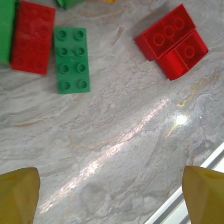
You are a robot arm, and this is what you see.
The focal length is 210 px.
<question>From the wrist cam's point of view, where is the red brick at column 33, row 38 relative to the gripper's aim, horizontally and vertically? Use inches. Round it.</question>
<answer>left: 3; up: 2</answer>
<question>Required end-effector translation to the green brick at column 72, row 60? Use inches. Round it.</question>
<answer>left: 1; up: 1; forward: 5</answer>
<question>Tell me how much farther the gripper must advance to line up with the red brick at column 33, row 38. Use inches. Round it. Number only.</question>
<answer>5</answer>
